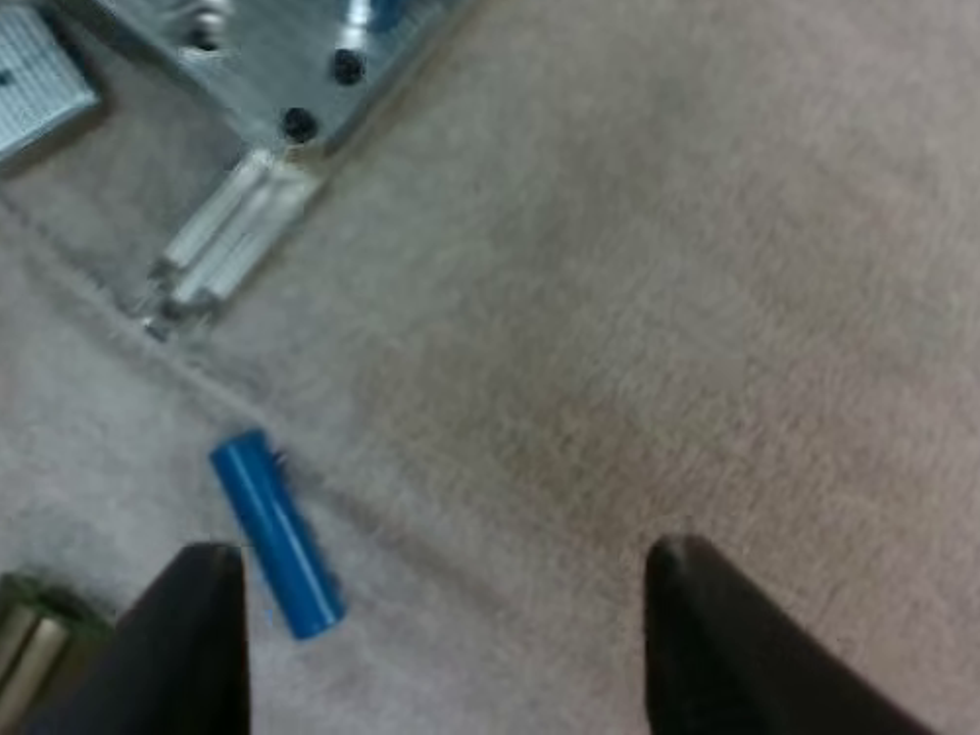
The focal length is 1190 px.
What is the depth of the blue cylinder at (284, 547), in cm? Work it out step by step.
True size ≈ 6.4 cm
Edge pixels: (233, 440), (324, 629)
Apparent size = sqrt((324 - 233)^2 + (629 - 440)^2) = 210 px
Distance = focal length * true size / apparent size = 1190 * 6.4 / 210 = 36.3 cm
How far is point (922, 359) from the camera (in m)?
0.410
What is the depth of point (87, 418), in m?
0.378
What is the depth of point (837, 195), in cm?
41.2
